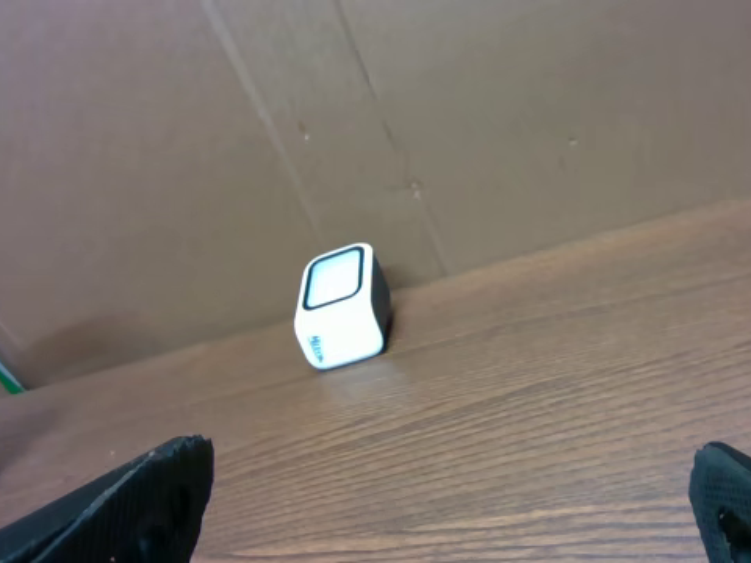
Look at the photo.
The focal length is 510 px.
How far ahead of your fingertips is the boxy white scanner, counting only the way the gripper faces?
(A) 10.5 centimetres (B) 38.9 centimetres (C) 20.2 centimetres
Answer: B
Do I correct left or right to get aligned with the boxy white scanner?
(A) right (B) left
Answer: B
